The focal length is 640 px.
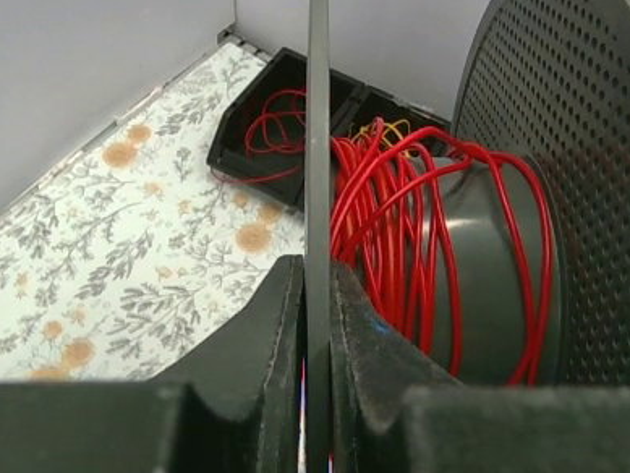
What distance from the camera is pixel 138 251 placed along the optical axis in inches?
28.11

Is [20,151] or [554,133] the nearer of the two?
[554,133]

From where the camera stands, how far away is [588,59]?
0.461 ft

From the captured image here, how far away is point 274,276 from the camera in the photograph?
130 mm

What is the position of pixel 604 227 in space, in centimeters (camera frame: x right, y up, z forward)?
(6.1, 0.2, 13.2)

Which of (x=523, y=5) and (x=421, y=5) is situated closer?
(x=523, y=5)

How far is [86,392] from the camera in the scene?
3.4 cm

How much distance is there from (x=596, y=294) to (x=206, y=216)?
64.5 cm

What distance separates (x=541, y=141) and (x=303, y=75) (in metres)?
0.68

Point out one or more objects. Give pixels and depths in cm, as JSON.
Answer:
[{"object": "red windings", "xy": [405, 225], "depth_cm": 15.3}]

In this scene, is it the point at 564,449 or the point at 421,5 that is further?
the point at 421,5

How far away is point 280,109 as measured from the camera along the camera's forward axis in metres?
0.83

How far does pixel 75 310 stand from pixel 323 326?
621mm

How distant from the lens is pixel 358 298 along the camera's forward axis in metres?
0.12

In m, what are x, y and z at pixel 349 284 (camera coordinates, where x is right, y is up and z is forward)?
(0.007, -0.009, 0.124)

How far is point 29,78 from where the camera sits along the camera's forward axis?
66.2 centimetres

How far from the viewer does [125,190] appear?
2.482ft

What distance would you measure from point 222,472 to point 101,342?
647 millimetres
